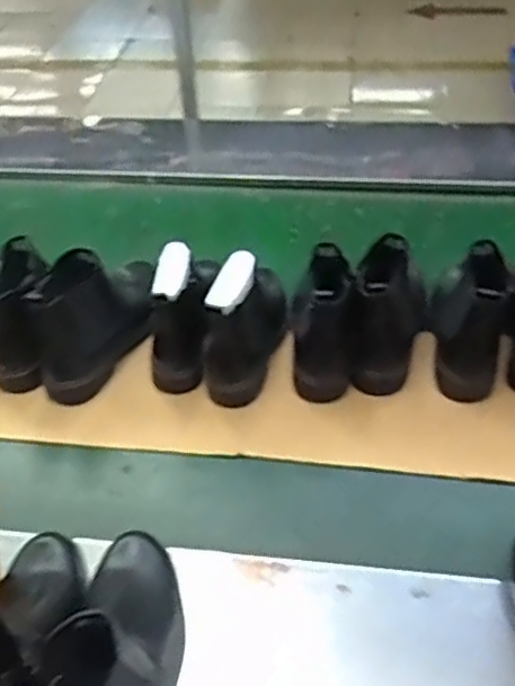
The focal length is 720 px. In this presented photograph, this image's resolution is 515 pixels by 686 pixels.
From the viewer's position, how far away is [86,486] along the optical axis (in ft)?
2.961

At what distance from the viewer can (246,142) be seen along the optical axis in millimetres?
1678

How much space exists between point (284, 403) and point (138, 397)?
19.8cm

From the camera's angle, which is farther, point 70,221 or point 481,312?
point 70,221

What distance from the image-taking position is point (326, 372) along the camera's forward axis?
36.36 inches

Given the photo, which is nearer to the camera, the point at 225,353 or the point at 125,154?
the point at 225,353

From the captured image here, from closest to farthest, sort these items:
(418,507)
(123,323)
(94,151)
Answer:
(418,507)
(123,323)
(94,151)

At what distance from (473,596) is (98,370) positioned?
531 mm

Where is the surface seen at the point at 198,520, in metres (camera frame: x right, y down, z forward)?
(-0.073, 0.220, 0.897)

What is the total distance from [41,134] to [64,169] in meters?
0.187

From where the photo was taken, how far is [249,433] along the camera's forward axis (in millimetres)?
961

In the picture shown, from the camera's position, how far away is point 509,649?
701 millimetres

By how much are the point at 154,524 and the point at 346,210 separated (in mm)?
673

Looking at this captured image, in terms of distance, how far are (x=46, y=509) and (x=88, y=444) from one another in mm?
98

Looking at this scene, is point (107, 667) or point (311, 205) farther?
point (311, 205)

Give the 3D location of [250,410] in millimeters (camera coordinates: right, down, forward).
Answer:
(-9, 89, 959)

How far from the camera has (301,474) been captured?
35.00 inches

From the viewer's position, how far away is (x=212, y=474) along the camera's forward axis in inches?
35.19

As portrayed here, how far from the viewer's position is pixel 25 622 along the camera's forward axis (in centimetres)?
61.3

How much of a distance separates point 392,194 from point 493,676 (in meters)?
0.804

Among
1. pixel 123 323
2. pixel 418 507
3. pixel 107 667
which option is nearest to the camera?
pixel 107 667

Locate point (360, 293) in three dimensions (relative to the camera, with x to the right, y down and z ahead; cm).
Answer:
(12.1, -5.9, 85.8)

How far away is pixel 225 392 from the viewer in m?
0.955
